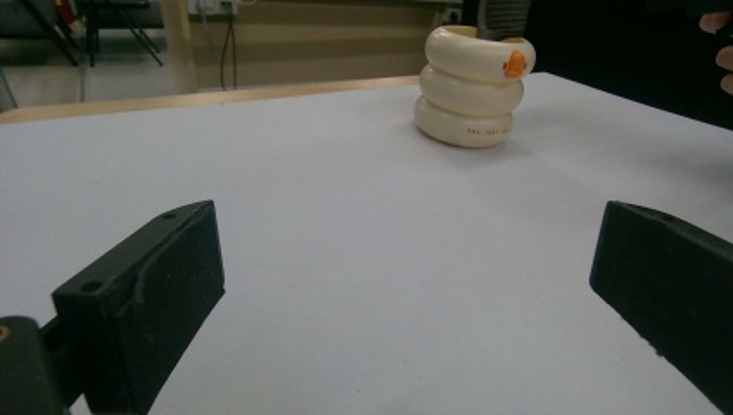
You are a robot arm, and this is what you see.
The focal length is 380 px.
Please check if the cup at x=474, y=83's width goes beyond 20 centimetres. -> Nope.
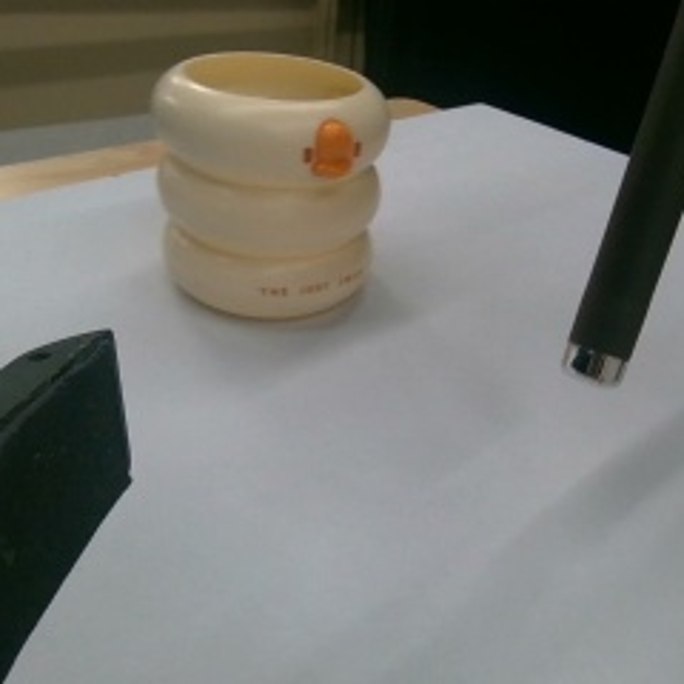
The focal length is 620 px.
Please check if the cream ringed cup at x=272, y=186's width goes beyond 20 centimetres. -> Nope.
